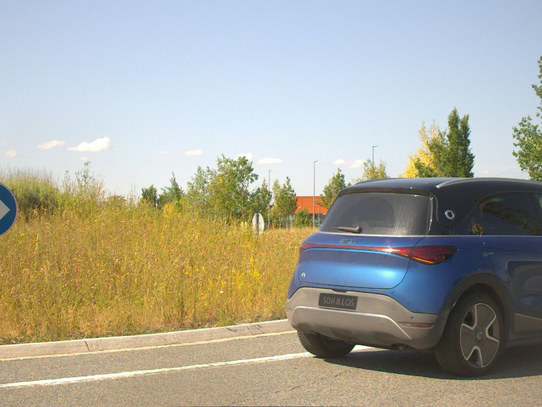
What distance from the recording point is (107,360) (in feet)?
34.3

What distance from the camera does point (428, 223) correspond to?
910cm

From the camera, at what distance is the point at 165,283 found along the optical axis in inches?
577

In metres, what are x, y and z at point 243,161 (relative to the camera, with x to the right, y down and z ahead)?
(-1.83, -2.74, 75.83)

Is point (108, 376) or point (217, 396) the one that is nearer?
point (217, 396)

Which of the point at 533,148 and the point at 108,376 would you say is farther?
the point at 533,148

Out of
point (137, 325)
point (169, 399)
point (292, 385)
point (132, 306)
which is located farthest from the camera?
point (132, 306)

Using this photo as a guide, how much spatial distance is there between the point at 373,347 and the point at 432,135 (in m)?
68.5

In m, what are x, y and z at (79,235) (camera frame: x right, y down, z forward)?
(-2.95, 0.49, 17.82)

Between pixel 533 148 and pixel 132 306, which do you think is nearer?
pixel 132 306

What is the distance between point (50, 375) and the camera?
31.8ft

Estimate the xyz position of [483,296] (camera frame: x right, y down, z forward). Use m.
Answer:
(1.70, 0.74, 9.34)

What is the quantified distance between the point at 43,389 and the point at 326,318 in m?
2.27

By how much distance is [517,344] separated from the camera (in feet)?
31.7

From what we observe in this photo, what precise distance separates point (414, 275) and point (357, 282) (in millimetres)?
451

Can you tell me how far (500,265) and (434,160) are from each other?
66.7 meters

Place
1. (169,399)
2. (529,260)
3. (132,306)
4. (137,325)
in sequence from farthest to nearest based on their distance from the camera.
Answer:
(132,306) > (137,325) > (529,260) > (169,399)

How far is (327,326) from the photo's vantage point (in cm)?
922

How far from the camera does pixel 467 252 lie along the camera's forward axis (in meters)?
9.25

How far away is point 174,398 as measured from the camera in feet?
28.1

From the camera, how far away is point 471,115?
58624 mm

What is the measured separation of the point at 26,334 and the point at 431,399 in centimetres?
479

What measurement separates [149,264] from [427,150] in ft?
203
